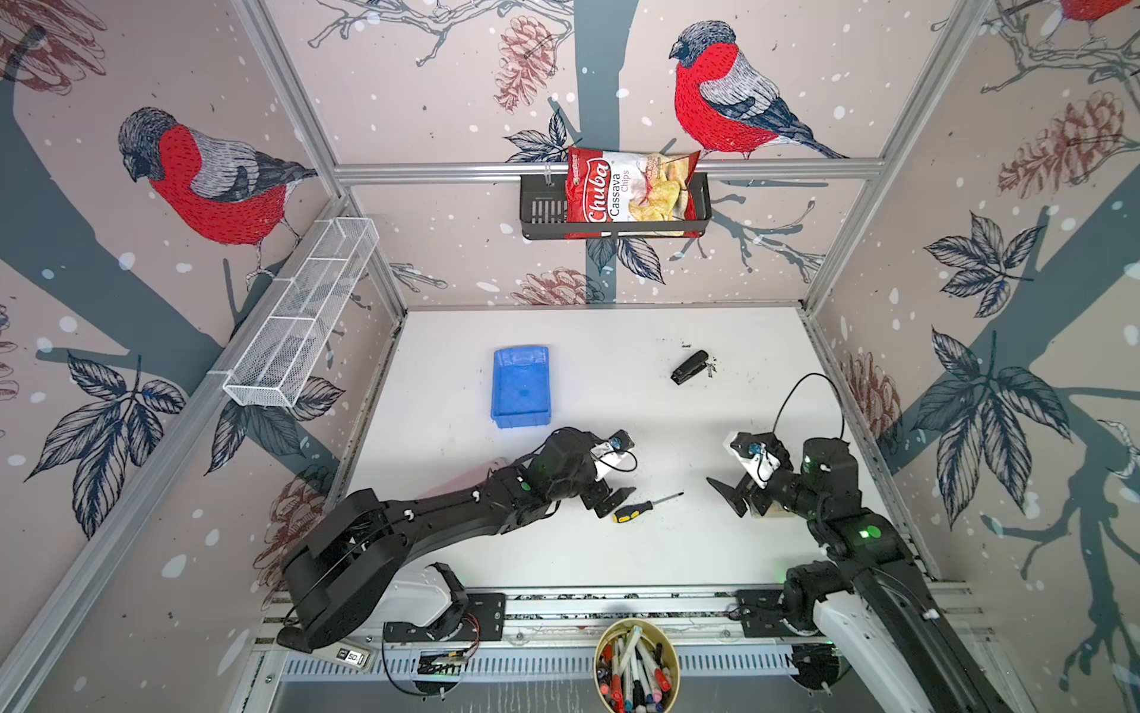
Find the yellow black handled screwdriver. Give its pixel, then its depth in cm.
(630, 512), 84.4 cm
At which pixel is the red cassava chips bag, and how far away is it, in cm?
(611, 193), 89.3 cm
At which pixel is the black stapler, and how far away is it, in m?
(696, 363), 1.060 m
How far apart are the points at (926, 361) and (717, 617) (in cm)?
61.4
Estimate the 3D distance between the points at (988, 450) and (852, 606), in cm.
37.0
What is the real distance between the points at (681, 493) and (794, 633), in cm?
28.6
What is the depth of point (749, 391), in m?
1.05
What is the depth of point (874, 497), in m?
0.89
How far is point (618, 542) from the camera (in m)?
0.81
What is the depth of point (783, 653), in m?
0.72
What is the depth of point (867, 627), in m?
0.59
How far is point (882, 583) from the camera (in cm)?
50.7
